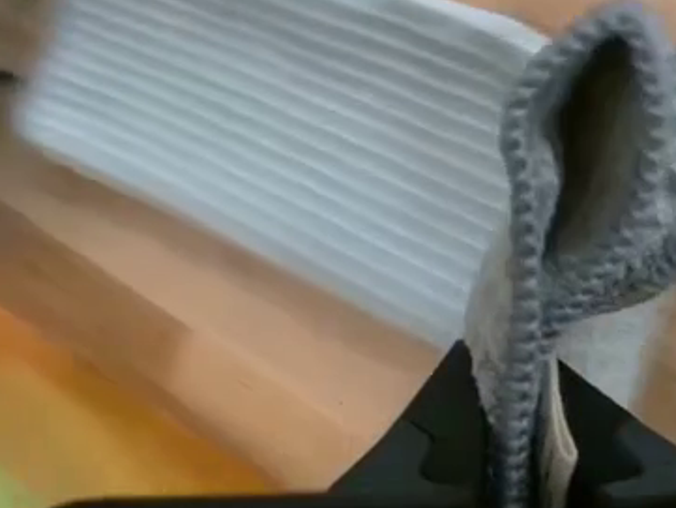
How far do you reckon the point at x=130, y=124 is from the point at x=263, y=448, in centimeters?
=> Roughly 13.9cm in a straight line.
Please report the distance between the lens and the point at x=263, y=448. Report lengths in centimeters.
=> Maybe 23.9cm.
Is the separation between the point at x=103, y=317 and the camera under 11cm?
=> no
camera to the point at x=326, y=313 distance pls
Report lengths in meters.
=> 0.222m or so.
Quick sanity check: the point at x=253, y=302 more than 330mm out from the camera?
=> no
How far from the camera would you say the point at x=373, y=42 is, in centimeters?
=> The point at x=373, y=42 sits about 20.7cm away.
